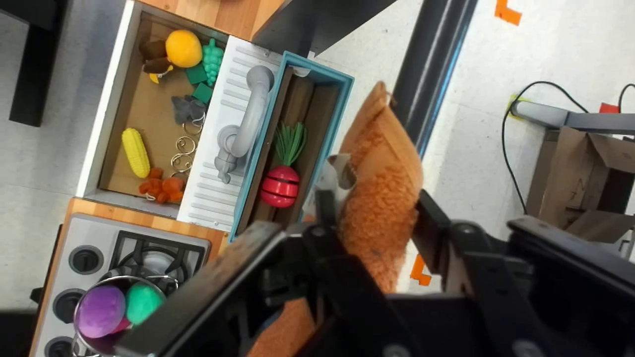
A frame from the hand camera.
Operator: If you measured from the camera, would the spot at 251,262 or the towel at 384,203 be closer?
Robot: the spot at 251,262
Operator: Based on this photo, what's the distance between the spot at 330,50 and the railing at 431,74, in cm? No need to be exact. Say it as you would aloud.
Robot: one hundred eighteen centimetres
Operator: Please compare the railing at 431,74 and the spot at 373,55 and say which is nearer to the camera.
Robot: the railing at 431,74
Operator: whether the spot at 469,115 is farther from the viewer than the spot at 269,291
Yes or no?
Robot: yes
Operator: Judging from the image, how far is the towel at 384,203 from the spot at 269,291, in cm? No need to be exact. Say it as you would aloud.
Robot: six centimetres
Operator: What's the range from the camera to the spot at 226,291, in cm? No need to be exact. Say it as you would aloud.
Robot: nine centimetres
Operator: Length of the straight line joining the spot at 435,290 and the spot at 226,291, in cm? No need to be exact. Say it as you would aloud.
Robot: one hundred sixty-three centimetres
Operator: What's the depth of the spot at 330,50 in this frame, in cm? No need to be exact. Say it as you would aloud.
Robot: one hundred twenty-six centimetres
